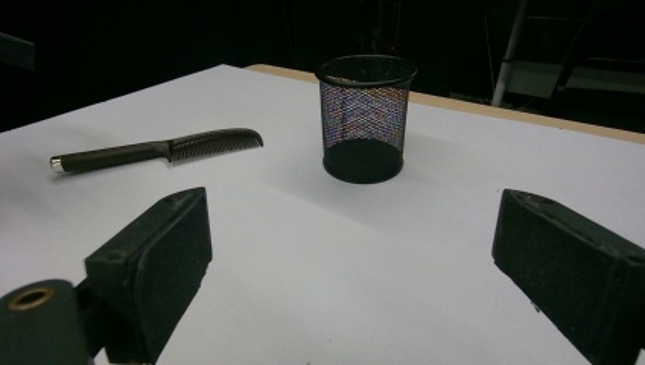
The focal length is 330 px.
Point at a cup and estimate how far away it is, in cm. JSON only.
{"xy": [378, 140], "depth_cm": 29.1}
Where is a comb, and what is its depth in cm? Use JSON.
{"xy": [218, 142], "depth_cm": 38.6}
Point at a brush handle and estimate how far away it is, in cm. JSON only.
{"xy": [93, 160], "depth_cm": 34.8}
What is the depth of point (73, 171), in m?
0.347
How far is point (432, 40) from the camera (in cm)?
169.3
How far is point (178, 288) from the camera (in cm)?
7.4
